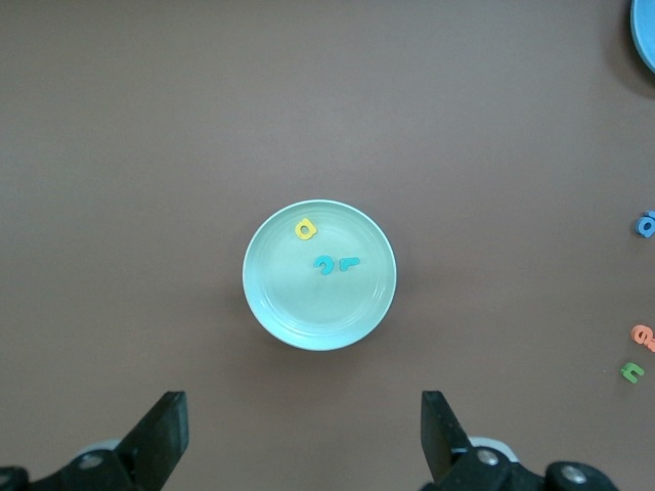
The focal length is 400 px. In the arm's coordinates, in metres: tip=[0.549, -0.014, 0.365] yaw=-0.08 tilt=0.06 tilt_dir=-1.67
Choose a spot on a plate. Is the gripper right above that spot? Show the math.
Plate: pixel (319, 263)
Going straight down, the gripper lands at: (323, 255)
Gap right in the image ≈ -0.005 m
Gap up in the image ≈ -0.010 m
Image right, in the arm's axes = (cos(yaw), sin(yaw)) = (cos(-0.08), sin(-0.08)) = (0.997, -0.080)
Image up, in the arm's axes = (-sin(yaw), cos(yaw)) = (0.080, 0.997)
Move = gap right × image right + gap up × image up = -0.005 × (0.997, -0.080) + (-0.010) × (0.080, 0.997) = (-0.006, -0.010) m
New position = tip + move = (0.549, -0.014) + (-0.006, -0.010) = (0.543, -0.024) m
Distance to move = √((-0.006)² + (-0.010)²) = 0.012 m
Lined up (within 0.02 m)? 0.012 < 0.02, so yes
